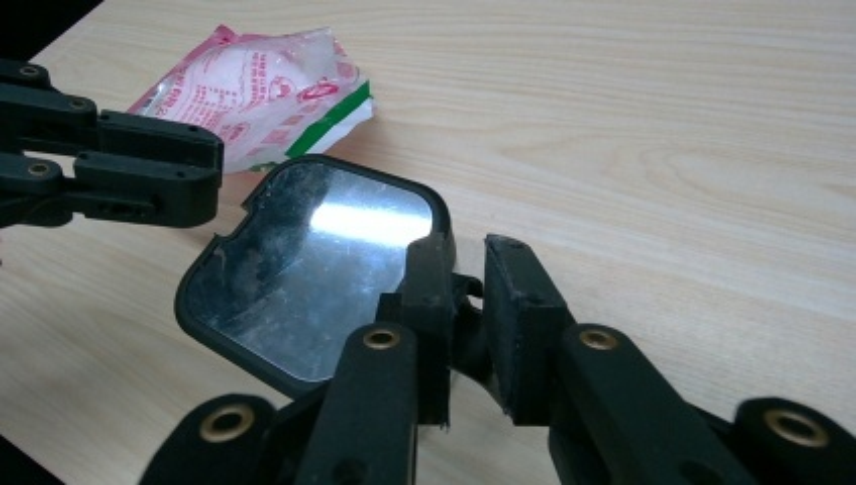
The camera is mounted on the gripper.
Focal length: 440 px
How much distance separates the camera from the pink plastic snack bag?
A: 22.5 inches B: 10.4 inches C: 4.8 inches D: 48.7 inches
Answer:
B
